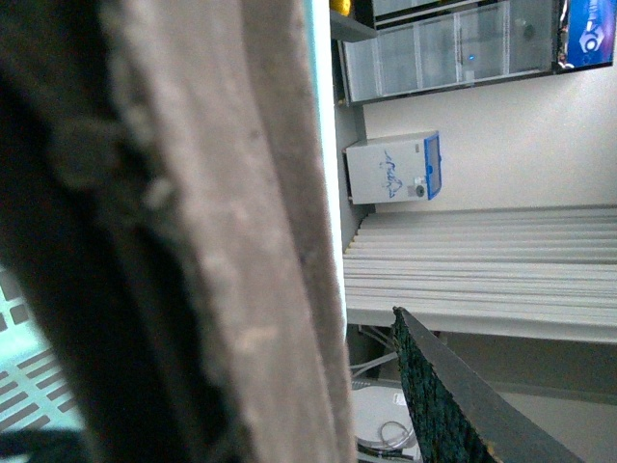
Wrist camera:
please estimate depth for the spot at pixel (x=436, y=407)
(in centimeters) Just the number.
7.5

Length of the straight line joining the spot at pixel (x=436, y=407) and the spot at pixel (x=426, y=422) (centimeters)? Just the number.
0.7

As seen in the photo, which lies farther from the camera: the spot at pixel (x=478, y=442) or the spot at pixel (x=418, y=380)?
spot at pixel (x=418, y=380)

